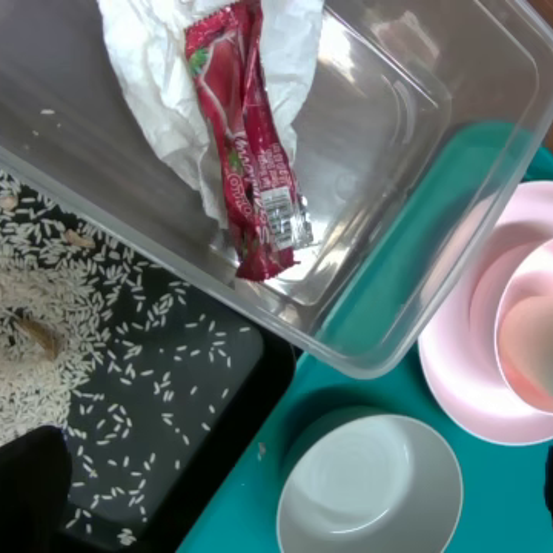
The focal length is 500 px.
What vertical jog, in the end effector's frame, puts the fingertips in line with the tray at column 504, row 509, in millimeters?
down 259 mm
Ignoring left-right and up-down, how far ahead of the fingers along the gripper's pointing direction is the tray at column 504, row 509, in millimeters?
197 mm
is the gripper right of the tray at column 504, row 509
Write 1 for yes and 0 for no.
0
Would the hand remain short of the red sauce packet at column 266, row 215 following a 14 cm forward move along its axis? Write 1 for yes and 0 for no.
1
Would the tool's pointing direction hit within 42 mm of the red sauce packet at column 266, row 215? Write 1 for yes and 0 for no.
1
